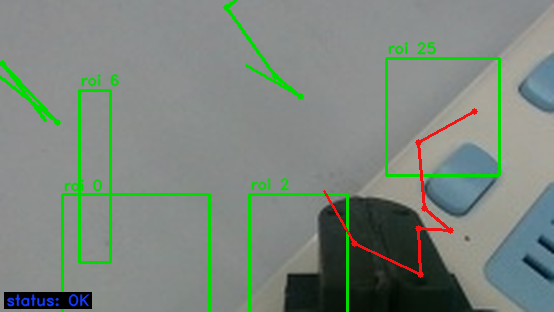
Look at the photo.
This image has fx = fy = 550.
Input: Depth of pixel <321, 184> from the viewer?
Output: 157 mm
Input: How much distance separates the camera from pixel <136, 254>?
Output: 144 mm
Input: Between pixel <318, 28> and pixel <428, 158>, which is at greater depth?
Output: Pixel <318, 28>
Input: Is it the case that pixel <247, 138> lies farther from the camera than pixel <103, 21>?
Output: No
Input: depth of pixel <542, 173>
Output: 125 mm
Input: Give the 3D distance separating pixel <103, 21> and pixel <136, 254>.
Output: 86 mm
